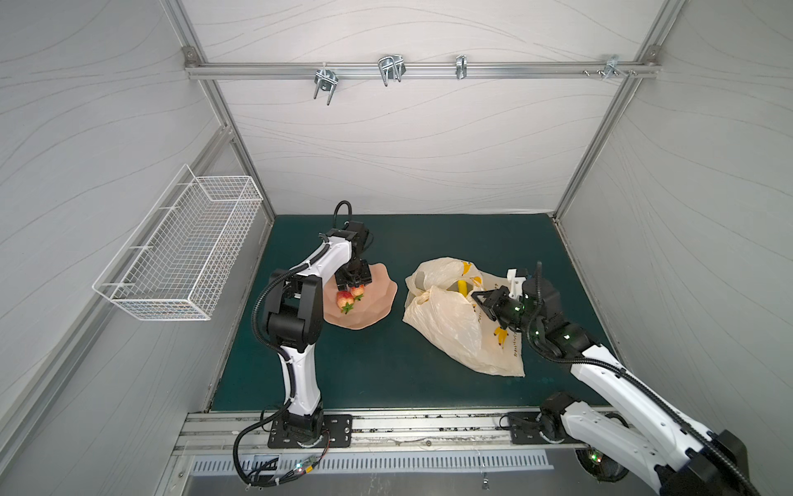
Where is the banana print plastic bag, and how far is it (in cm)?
(440, 303), 76.4 cm
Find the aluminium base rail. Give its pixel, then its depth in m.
(476, 431), 0.764 m
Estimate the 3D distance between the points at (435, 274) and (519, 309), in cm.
31.5
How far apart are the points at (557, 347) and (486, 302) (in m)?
0.172
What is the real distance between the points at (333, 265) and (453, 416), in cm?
50.8
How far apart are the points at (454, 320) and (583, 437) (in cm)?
34.4
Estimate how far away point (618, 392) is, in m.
0.482
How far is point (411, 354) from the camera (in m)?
0.875
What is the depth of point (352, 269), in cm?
82.1
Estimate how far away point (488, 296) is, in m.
0.764
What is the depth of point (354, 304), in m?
0.966
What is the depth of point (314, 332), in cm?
54.7
